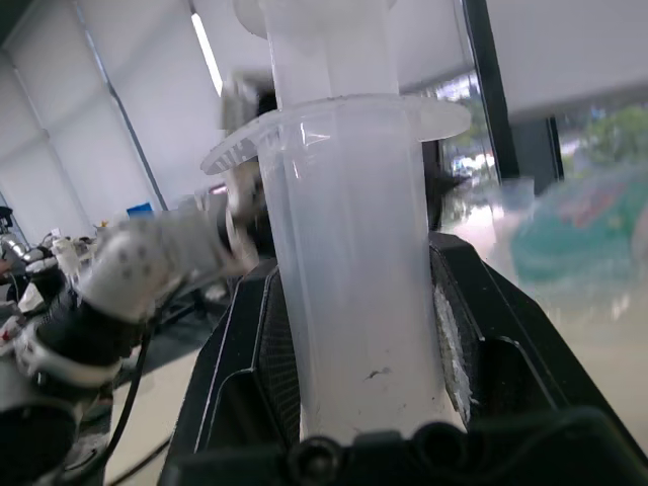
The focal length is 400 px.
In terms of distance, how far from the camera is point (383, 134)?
0.077 m

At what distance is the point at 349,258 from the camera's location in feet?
0.256

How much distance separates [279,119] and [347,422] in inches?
2.50

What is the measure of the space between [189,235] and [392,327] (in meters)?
0.207

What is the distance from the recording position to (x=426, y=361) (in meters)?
0.084

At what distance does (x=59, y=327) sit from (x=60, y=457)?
0.092 meters

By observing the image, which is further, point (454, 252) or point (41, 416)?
point (41, 416)

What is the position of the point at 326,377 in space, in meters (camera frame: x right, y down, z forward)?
(0.002, 0.028, 0.082)

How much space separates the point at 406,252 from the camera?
7.9 centimetres

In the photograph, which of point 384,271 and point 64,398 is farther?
point 64,398

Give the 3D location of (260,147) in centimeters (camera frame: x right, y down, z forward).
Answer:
(-1.2, -1.9, 8.1)

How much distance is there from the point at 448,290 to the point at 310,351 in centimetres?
3.0

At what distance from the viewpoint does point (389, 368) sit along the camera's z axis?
8.3cm

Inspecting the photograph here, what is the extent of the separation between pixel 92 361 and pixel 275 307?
24.1 cm

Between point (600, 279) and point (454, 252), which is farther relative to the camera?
point (600, 279)

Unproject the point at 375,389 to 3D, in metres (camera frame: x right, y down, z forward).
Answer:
(0.012, 0.031, 0.083)

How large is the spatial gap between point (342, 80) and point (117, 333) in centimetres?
24.8

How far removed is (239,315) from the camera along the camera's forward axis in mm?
73

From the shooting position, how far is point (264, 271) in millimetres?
85

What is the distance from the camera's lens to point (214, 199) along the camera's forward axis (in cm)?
26.1

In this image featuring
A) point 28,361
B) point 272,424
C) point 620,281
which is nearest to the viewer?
point 272,424

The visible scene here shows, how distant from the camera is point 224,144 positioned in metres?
0.083

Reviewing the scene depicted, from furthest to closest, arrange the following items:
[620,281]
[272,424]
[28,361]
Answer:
[620,281], [28,361], [272,424]
